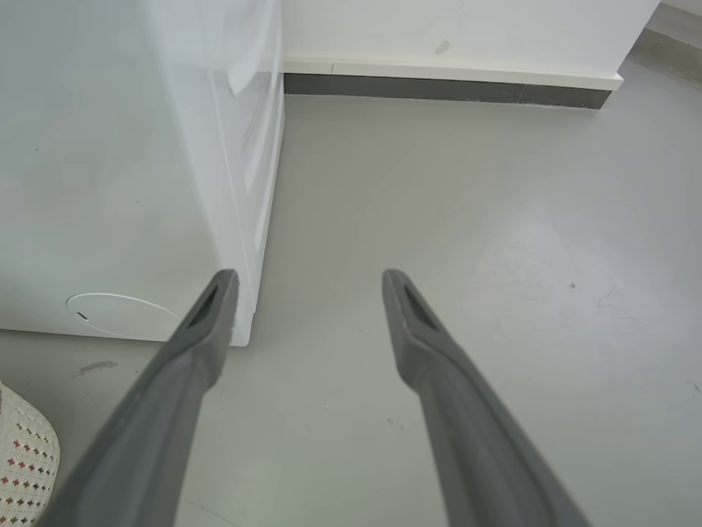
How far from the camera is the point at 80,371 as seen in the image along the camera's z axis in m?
0.379

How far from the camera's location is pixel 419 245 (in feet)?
1.824

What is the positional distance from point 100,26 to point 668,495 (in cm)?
59.2

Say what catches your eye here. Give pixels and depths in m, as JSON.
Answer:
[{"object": "dark baseboard", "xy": [444, 86], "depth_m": 0.778}]

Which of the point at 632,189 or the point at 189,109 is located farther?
the point at 632,189

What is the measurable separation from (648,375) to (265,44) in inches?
24.30

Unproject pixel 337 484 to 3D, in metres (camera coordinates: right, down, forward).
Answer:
(-0.014, 0.220, 0.357)

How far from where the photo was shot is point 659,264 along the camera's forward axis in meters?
0.578

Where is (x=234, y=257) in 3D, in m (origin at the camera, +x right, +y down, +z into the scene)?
(-0.101, -0.006, 0.300)

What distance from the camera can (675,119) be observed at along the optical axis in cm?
83.8

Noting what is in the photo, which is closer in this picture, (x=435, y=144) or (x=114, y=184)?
(x=114, y=184)

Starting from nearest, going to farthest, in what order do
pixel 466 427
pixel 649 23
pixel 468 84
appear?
pixel 466 427 → pixel 468 84 → pixel 649 23

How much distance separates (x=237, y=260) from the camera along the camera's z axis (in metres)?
0.313

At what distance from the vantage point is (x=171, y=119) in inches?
6.39

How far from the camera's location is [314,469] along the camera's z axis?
36.1 cm

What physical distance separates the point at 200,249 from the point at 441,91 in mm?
714

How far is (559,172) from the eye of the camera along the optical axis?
0.689 meters

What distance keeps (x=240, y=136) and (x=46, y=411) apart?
36.6 centimetres
